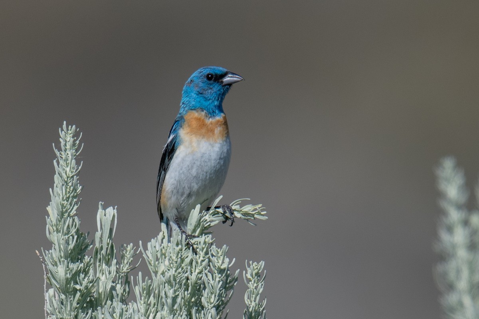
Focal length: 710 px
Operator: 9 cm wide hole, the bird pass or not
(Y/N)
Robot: Y
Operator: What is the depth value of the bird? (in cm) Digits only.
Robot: 46.3
